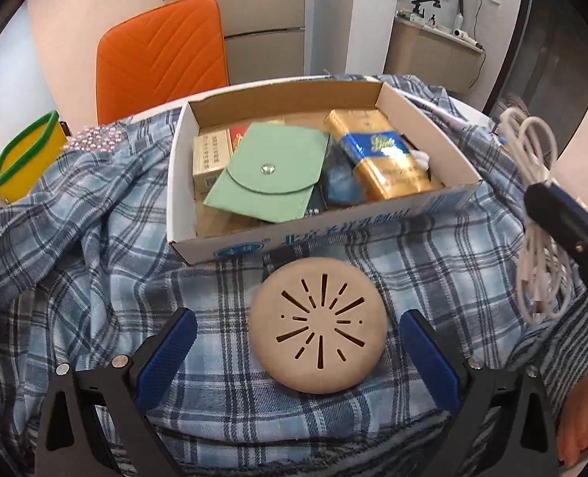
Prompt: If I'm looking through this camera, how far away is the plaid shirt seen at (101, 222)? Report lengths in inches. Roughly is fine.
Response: 6

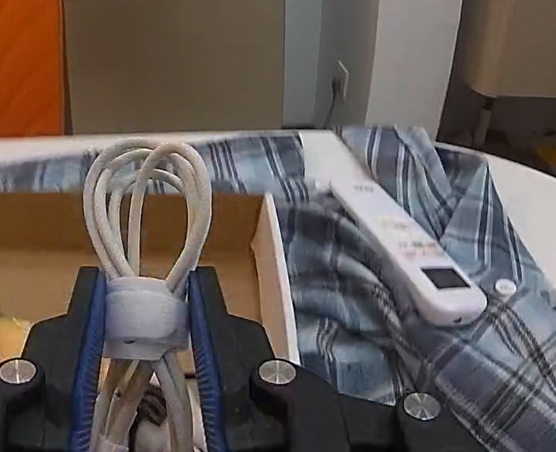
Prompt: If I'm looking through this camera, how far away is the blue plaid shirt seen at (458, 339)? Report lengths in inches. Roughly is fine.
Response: 8

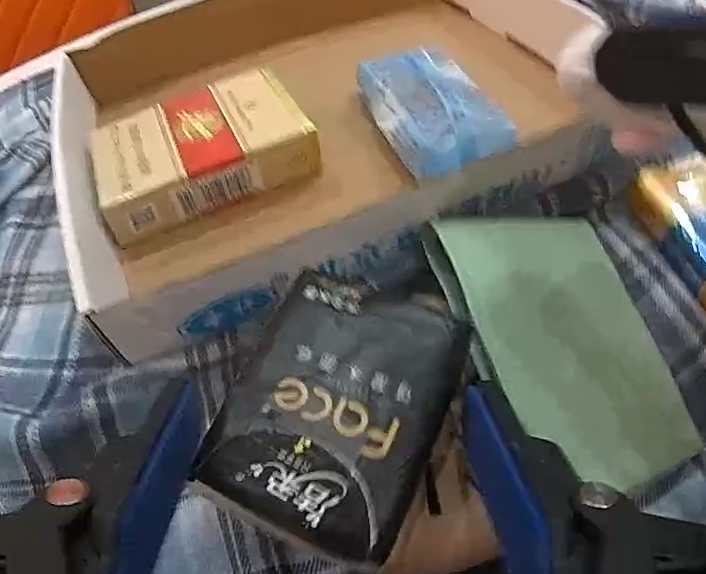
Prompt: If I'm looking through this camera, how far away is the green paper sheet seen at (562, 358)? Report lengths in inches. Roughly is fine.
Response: 6

